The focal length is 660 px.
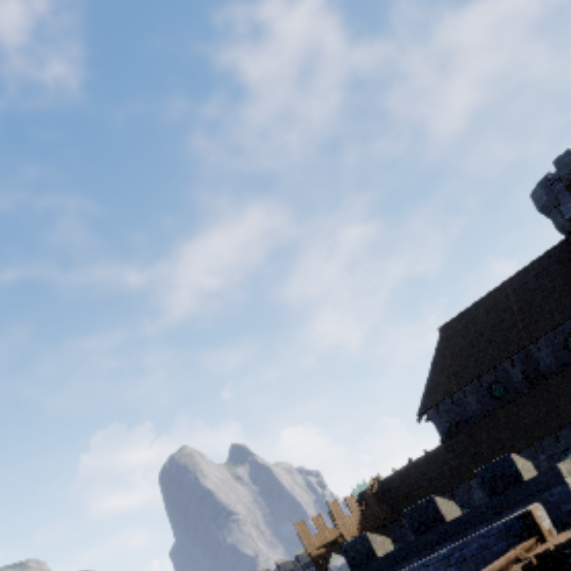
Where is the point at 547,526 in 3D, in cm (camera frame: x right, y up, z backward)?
(623, -564, -1418)

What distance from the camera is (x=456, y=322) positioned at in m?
48.5

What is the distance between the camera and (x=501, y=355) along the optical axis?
4292 centimetres

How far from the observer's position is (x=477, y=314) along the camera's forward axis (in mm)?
47205

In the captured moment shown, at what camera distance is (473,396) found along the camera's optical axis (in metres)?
43.9

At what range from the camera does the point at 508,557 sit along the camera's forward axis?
1194cm

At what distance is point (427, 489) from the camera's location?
139 ft

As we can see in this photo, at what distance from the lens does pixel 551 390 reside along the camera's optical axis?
38.9 meters

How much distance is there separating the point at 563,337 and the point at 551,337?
0.82 meters

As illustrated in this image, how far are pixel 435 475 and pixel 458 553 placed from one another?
95.0 feet

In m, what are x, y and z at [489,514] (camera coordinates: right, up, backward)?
(6.09, -6.73, -18.05)

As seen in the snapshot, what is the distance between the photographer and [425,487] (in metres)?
42.5

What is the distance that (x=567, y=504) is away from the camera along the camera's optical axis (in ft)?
54.7

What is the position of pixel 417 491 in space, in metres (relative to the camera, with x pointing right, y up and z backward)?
(9.22, -14.16, -42.88)

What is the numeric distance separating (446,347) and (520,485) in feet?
101
